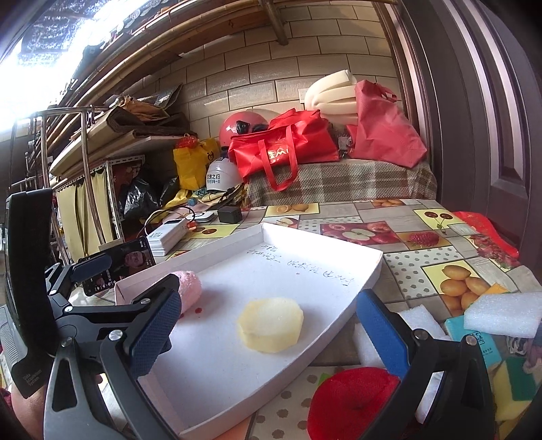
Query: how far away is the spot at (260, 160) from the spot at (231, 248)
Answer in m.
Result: Approx. 0.456 meters
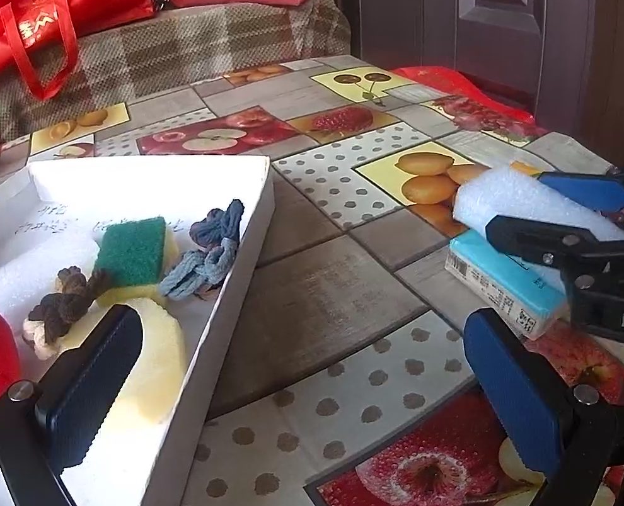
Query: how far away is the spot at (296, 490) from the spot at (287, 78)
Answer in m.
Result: Approx. 0.540 meters
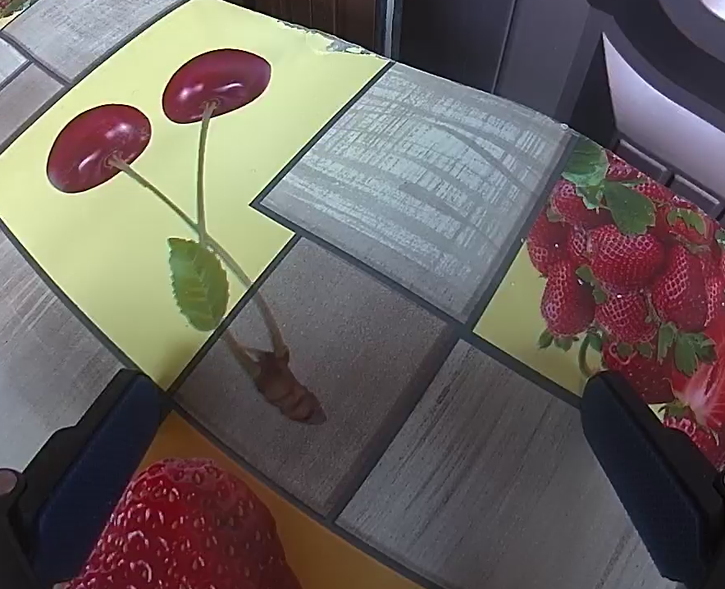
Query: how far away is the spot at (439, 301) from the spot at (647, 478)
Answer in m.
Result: Approx. 0.065 meters
